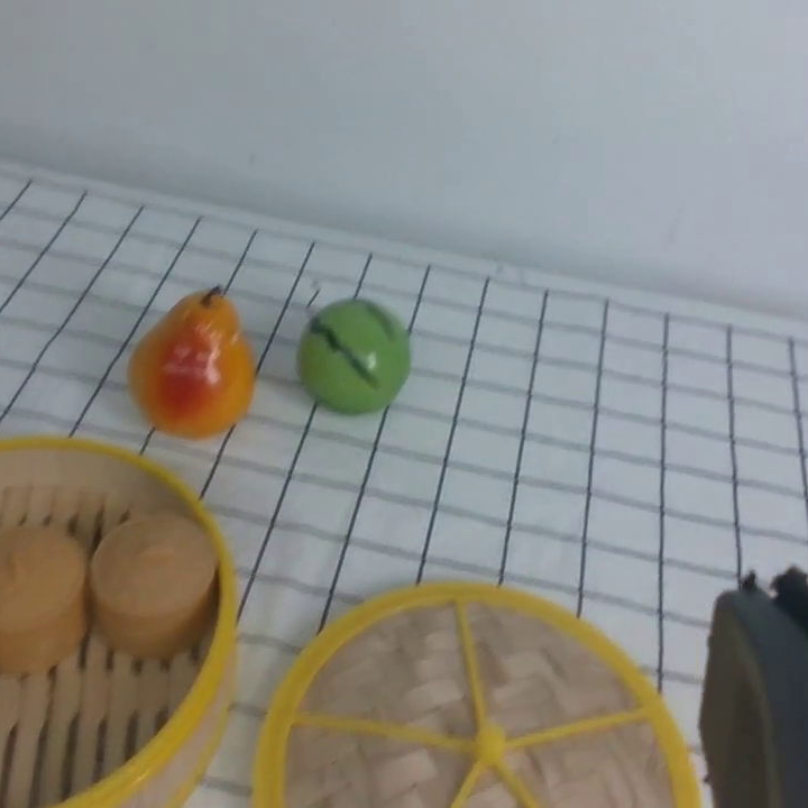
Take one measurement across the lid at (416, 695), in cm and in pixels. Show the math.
Real size ≈ 20.7 cm
Endpoints: (274, 695), (659, 695)
Size in the image = 659 - 274 = 385 px
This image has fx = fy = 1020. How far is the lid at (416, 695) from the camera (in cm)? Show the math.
Distance from the camera = focal length · real size / size in the image = 1020 · 20.7 / 385 = 54.8 cm
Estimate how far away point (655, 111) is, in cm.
75.7
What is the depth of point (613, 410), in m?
0.737
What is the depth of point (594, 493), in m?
0.679
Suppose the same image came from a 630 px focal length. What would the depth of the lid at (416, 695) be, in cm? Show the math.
Distance from the camera = focal length · real size / size in the image = 630 · 20.7 / 385 = 33.9 cm
